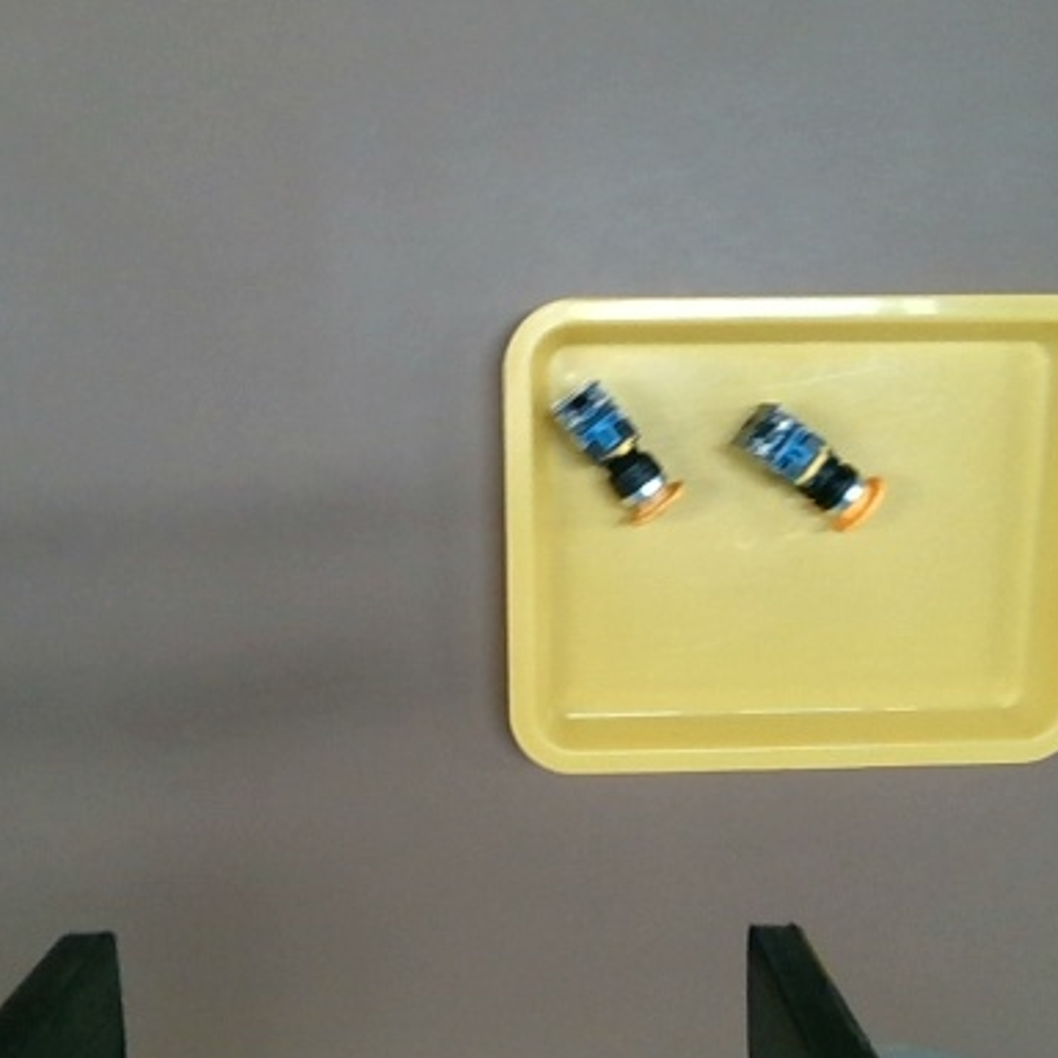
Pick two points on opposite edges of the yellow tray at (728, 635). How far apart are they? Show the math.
True size ≈ 26.3 cm
Edge pixels: (811, 298), (817, 763)
Apparent size = sqrt((817 - 811)^2 + (763 - 298)^2) = 465 px
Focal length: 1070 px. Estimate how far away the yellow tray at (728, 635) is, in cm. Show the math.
Distance from the camera = focal length * true size / apparent size = 1070 * 26.3 / 465 = 60.5 cm
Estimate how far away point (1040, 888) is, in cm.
65.8
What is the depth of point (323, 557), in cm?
61.1
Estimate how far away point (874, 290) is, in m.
0.590
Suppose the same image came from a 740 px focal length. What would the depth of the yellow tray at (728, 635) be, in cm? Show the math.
Distance from the camera = focal length * true size / apparent size = 740 * 26.3 / 465 = 41.9 cm
